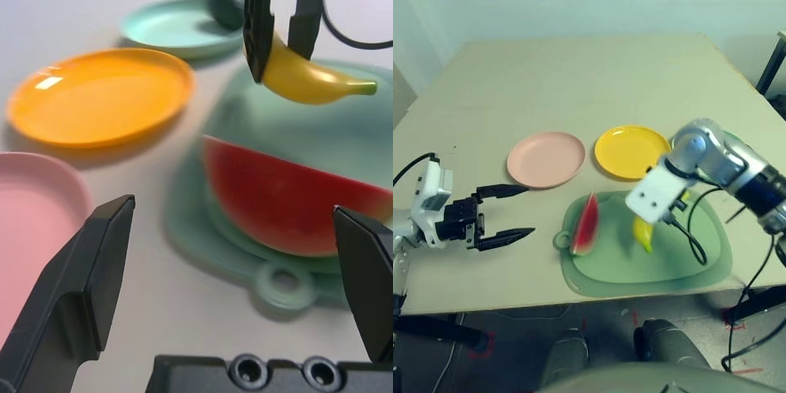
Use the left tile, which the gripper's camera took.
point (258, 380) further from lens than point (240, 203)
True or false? false
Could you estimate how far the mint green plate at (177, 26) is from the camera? The distance from the camera to the mint green plate at (177, 26) is 54.0 cm.
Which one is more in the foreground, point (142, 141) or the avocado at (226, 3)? Comparing how far point (142, 141) and the avocado at (226, 3) are from the camera, the nearer is point (142, 141).
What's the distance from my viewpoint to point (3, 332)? The depth of point (3, 332) is 21.9 cm.
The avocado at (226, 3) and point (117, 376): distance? The actual distance between the avocado at (226, 3) and point (117, 376) is close to 50.4 cm.
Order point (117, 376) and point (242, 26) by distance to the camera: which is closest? For point (117, 376) versus point (242, 26), closer to the camera is point (117, 376).
